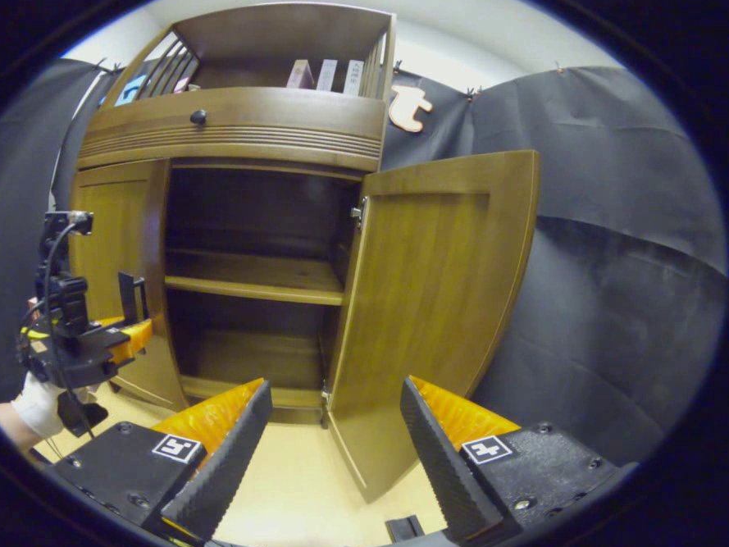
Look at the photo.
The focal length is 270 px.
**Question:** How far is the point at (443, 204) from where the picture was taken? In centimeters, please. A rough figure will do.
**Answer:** around 21 cm

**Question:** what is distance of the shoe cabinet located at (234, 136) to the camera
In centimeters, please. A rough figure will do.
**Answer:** around 29 cm

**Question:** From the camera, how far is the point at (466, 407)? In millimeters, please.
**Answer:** around 102 mm

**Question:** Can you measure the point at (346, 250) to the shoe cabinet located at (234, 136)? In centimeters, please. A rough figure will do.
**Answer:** around 28 cm

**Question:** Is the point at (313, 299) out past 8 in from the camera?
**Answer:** yep

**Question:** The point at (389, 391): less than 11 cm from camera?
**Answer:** nope

